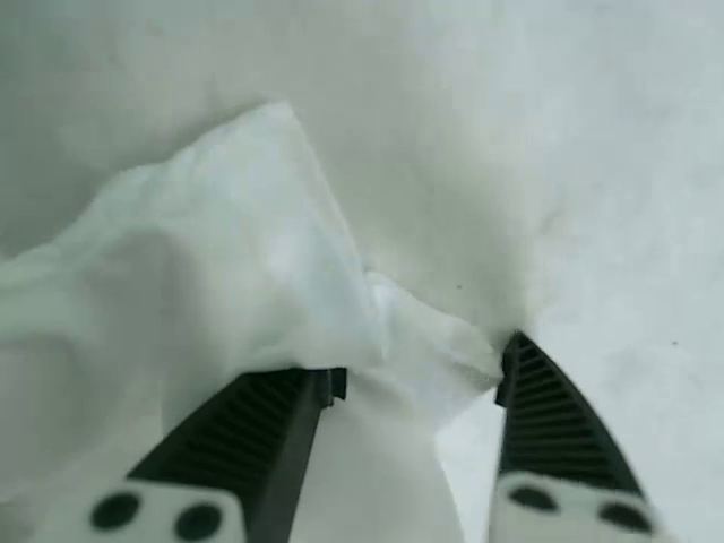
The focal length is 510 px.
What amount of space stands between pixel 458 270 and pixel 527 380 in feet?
0.086

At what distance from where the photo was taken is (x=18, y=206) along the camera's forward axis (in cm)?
10.4

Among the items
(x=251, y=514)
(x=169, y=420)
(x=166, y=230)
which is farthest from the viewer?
(x=169, y=420)

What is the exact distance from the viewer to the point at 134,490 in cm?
7.5

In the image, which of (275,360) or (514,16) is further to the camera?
(275,360)

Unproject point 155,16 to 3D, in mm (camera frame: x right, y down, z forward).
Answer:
(-36, -43, 85)

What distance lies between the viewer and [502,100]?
3.44 inches

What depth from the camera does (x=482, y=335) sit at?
0.377 feet

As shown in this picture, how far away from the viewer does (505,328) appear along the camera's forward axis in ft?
0.378

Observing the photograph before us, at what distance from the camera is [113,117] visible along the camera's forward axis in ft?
0.311

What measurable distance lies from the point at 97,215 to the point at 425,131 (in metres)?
0.067

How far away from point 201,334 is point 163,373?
0.018 meters

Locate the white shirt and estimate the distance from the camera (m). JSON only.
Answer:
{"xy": [227, 250], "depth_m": 0.104}

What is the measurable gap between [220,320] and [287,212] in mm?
30

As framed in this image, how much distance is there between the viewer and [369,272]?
107 millimetres

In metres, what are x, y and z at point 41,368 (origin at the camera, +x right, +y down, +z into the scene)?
(-0.074, 0.022, 0.114)

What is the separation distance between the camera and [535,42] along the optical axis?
0.270ft
